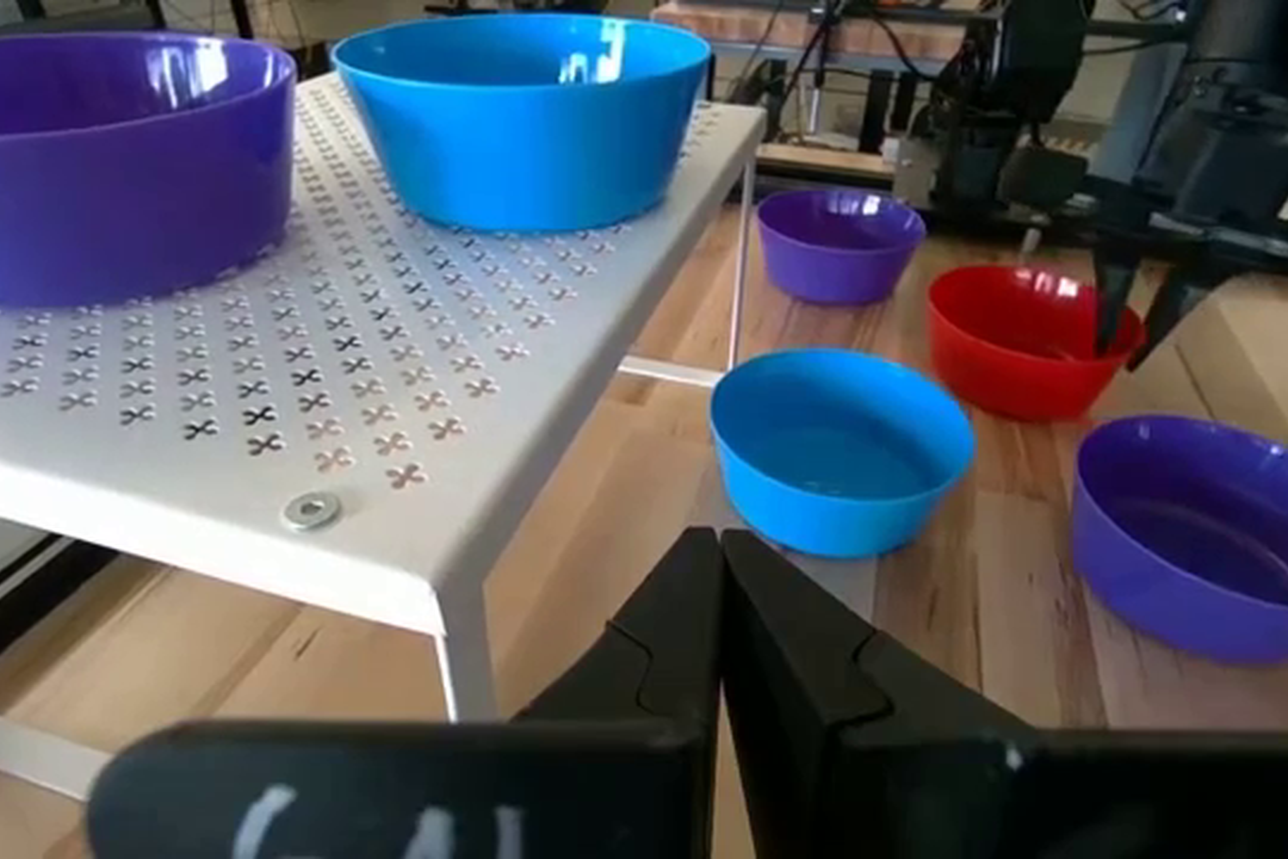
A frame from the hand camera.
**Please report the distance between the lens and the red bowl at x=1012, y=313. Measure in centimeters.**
About 49.9 cm.

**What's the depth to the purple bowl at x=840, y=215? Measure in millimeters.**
The depth is 596 mm.

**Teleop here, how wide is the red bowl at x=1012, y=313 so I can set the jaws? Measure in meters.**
About 0.110 m.

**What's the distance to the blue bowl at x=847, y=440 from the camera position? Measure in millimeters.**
Depth: 410 mm.

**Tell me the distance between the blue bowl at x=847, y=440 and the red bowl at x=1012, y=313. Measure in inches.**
7.0 in or so.

